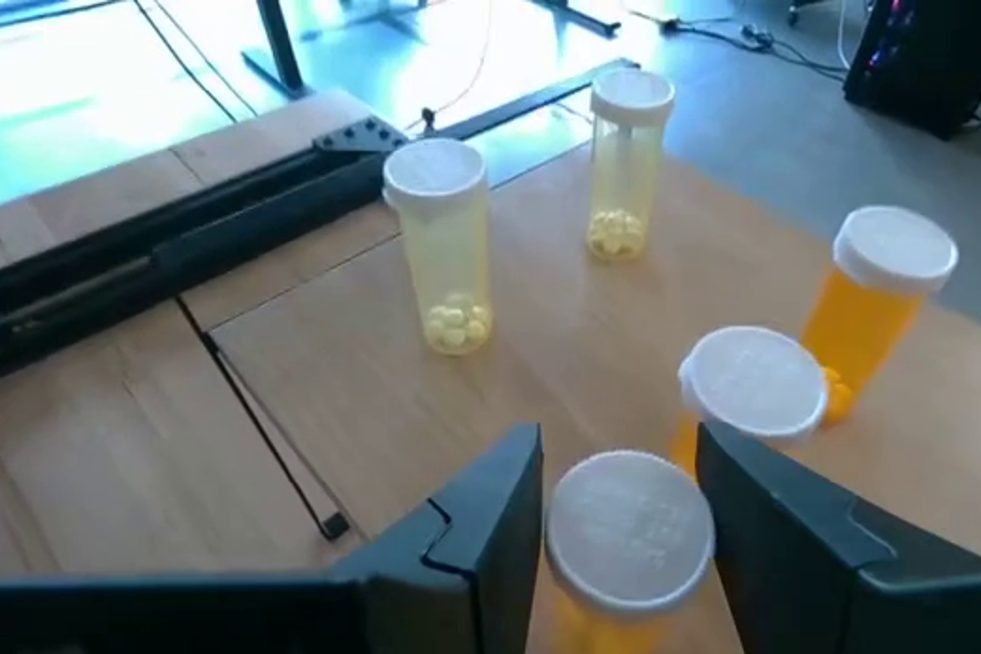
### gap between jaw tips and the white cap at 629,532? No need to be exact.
0.02m.

